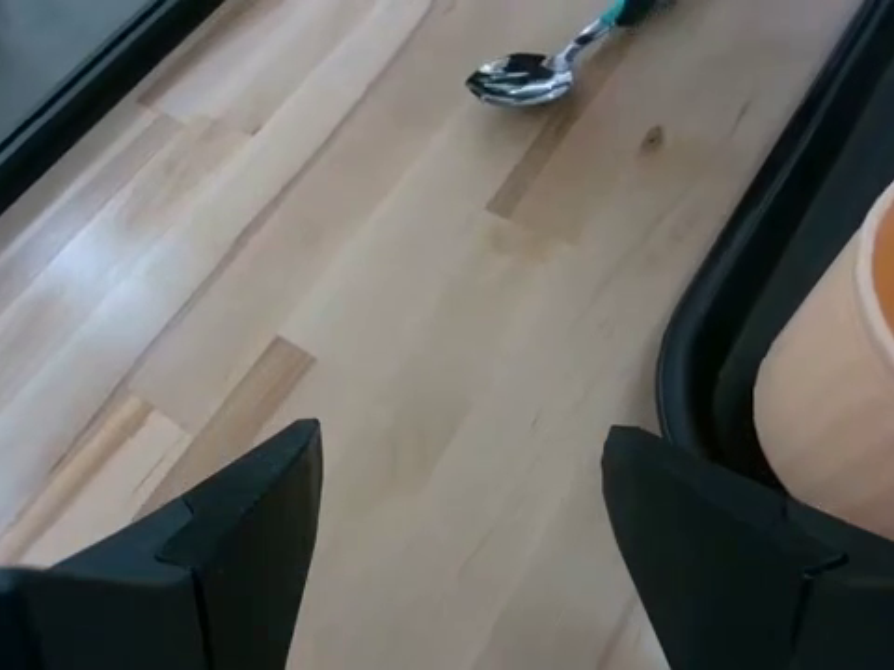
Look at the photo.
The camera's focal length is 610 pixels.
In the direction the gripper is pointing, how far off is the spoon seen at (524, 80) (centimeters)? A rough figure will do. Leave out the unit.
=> 21
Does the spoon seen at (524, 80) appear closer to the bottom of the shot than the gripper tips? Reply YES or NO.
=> NO.
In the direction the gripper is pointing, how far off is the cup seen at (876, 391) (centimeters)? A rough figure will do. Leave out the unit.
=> 2
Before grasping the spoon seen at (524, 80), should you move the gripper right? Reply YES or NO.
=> YES.
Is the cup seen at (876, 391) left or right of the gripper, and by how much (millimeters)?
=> right 89
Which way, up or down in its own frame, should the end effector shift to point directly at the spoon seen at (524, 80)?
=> up
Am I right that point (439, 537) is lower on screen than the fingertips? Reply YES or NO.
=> YES.
